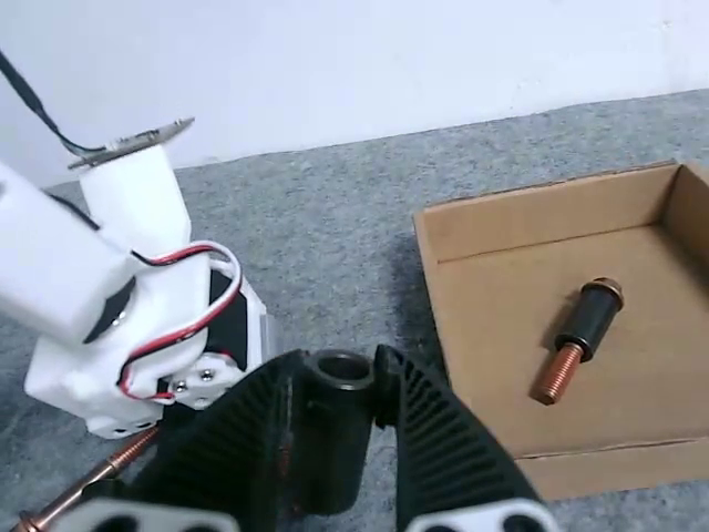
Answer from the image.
[INFO] the dark sleeve at (332, 432) ↔ the held sleeve at (337, 394) distance: 1.2 cm
[INFO] the dark sleeve at (332, 432) depth: 11.8 cm
[INFO] lens-to-held sleeve at (337, 394) distance: 11.2 cm
[INFO] Euclidean distance point (689, 308) to point (10, 339): 39.9 cm
[INFO] point (676, 394) depth estimate: 21.2 cm
[INFO] point (604, 412) depth estimate: 21.2 cm
[INFO] depth to point (270, 269): 33.1 cm
[INFO] distance from camera to point (689, 308): 24.5 cm
